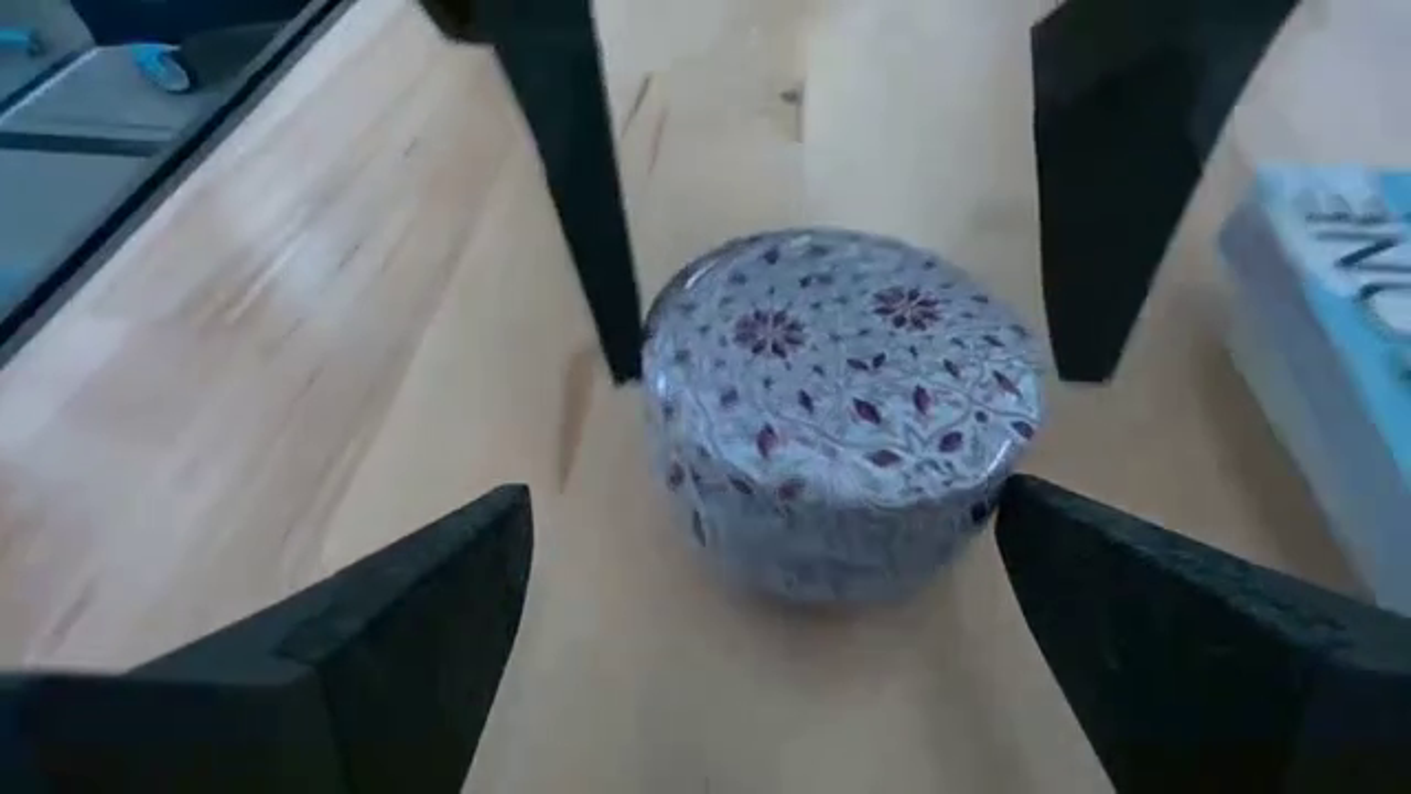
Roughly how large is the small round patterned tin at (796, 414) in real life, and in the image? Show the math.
Physical size ≈ 5.3 cm
Endpoints: (651, 414), (1039, 414)
Size in the image = 1039 − 651 = 388 px
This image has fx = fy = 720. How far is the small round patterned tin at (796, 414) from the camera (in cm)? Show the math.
Distance = focal length × physical size ÷ size in the image = 720 × 5.3 ÷ 388 = 9.8 cm
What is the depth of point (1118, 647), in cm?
7.9
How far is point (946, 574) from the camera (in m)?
0.126
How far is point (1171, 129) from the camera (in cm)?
10.9
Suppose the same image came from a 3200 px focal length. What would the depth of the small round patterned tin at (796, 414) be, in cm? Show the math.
Distance = focal length × physical size ÷ size in the image = 3200 × 5.3 ÷ 388 = 43.7 cm
